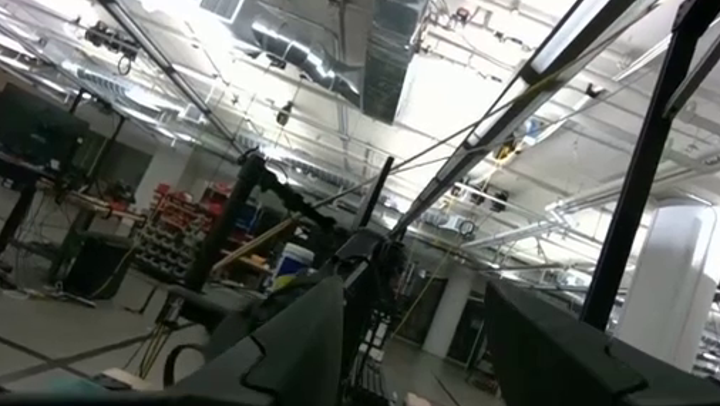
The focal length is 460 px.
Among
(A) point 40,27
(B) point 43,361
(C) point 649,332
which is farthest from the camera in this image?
(A) point 40,27

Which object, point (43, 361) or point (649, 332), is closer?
point (43, 361)

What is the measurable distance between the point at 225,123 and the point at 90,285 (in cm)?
214.4

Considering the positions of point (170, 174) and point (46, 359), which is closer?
point (46, 359)

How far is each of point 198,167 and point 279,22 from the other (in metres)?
2.03

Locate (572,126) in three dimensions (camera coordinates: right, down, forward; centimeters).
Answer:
(156.5, -56.4, 334.6)

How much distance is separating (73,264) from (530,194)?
409.3cm

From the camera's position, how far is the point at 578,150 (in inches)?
141.27

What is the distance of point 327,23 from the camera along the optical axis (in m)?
3.36

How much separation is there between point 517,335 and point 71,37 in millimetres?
5680

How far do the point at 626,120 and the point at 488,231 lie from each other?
7.278ft

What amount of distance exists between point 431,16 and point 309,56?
1041 mm

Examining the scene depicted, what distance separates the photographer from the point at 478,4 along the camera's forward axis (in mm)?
2615

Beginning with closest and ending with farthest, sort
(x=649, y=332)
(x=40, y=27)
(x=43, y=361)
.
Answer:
(x=43, y=361) < (x=649, y=332) < (x=40, y=27)

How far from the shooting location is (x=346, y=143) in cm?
499.9

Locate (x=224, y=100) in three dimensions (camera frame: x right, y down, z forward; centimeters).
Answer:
(-141.4, -106.6, 487.7)

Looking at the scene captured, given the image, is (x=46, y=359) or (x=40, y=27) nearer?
(x=46, y=359)

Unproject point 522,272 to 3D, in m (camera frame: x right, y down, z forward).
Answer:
(1.840, 0.788, 5.115)

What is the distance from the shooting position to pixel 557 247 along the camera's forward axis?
4.90 m

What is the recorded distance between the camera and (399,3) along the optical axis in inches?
99.58

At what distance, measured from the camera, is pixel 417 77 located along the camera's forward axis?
3.49 metres

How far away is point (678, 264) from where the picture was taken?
317.5 cm

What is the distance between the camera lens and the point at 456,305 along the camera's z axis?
4857mm
